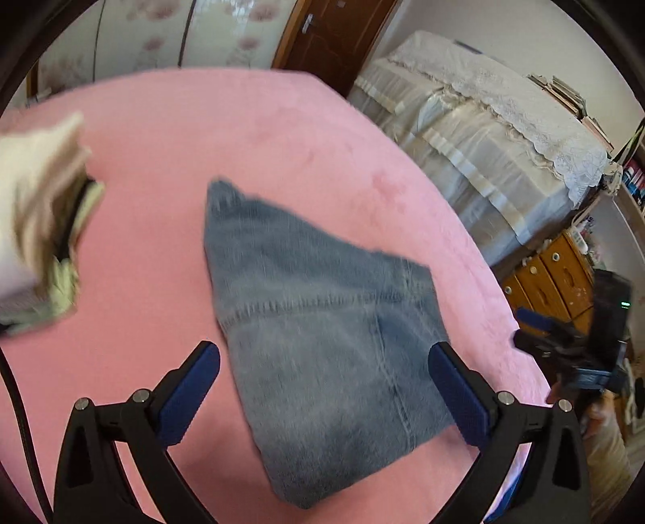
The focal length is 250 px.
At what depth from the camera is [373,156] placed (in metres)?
0.606

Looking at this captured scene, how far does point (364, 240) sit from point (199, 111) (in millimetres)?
568

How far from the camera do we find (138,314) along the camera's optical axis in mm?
223

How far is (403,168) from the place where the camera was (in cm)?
62.7

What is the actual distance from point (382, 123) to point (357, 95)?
0.414 m

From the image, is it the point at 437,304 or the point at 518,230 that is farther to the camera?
the point at 518,230

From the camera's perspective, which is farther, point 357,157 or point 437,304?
point 357,157

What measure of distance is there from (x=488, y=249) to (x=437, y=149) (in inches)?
20.47

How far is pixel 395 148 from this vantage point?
0.696 metres

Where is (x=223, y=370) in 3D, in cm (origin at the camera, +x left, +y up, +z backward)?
(10.1, -10.0, -22.8)

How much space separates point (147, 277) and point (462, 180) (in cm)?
119.8

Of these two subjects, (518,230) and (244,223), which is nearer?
(244,223)

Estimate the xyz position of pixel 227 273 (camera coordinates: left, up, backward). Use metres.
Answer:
(0.108, 0.000, -0.272)

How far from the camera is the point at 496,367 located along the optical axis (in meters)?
0.352

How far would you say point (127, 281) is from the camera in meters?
0.238

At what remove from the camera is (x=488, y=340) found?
38.2 centimetres

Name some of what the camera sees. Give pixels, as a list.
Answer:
- dark wooden door (338,36)
- orange wooden drawer cabinet (552,277)

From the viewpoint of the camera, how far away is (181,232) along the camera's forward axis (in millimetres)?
301
